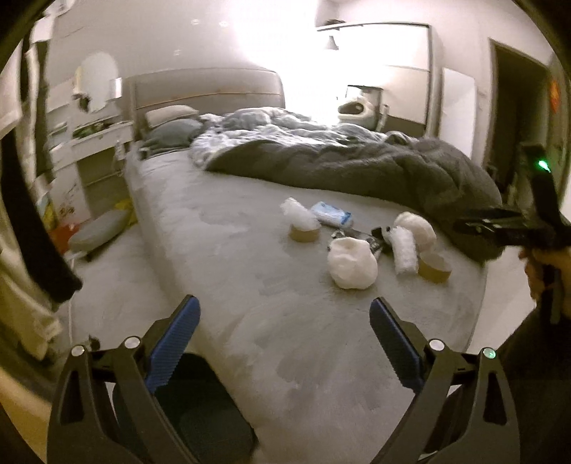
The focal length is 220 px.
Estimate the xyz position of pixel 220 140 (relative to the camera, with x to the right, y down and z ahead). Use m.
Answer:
(-0.313, -0.478, 0.977)

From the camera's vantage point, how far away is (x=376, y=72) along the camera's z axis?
1660mm

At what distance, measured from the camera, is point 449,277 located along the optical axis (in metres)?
0.259

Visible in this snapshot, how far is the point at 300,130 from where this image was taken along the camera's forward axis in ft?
4.206

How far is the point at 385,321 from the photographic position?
9.0cm

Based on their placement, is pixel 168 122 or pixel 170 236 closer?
pixel 170 236

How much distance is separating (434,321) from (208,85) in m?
2.025

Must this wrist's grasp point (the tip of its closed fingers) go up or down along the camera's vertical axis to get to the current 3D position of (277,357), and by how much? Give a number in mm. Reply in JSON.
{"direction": "down", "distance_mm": 83}

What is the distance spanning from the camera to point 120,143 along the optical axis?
43.10 inches

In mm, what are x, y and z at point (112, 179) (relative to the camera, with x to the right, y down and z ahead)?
(-1308, -437, 1246)

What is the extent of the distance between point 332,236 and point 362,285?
0.097 metres

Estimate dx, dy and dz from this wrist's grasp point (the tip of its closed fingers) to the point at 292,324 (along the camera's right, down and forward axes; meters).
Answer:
(0.009, 0.057, 0.086)

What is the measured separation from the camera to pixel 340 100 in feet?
6.266

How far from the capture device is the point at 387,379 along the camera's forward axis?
0.152m

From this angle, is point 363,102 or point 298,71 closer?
point 363,102

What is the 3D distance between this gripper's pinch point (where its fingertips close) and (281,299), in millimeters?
119

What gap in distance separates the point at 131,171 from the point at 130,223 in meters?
0.372

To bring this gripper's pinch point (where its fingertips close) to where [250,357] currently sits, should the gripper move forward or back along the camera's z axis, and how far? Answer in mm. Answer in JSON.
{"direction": "forward", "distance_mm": 65}

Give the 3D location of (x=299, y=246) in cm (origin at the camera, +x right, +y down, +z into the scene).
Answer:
(2.3, 1.5, 32.6)

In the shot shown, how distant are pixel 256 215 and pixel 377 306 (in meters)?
0.331

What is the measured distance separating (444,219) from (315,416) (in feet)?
1.273

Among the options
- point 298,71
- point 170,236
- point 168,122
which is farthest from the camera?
point 298,71

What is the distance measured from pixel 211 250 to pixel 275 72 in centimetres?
228.9

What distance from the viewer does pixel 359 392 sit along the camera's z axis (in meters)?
0.148

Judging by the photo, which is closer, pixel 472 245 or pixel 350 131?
pixel 472 245

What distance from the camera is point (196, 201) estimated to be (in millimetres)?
472

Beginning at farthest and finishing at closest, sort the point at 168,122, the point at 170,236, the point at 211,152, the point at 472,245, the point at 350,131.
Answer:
the point at 350,131 > the point at 168,122 > the point at 211,152 > the point at 170,236 > the point at 472,245
